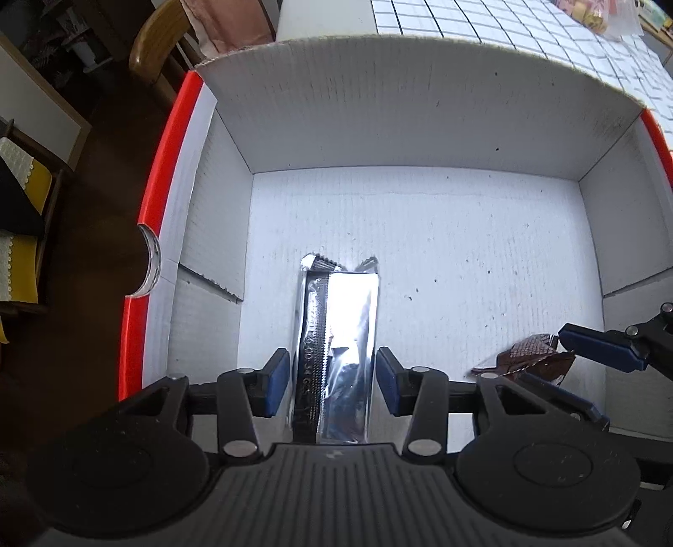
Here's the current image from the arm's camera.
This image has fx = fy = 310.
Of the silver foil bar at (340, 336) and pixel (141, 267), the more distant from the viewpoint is pixel (141, 267).
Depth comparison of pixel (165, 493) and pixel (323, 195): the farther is pixel (323, 195).
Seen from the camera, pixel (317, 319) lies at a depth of 16.2 cm.
